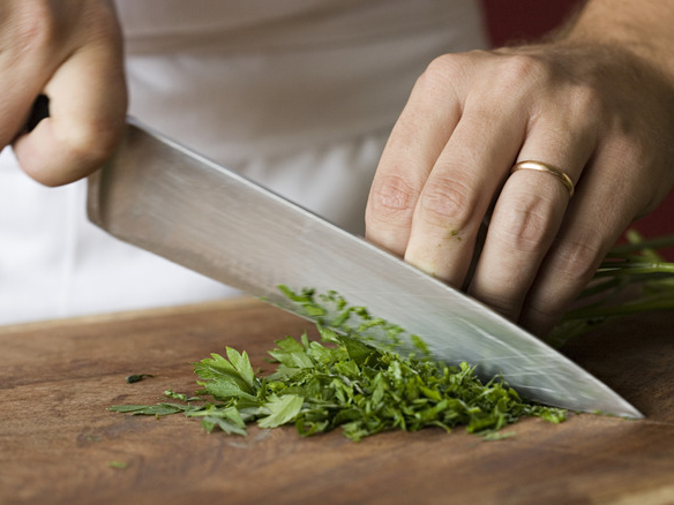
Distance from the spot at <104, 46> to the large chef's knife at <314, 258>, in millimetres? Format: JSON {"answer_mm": 100}
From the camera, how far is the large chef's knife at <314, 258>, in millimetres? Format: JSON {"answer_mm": 447}
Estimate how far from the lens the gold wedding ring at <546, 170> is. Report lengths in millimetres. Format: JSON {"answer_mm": 427}
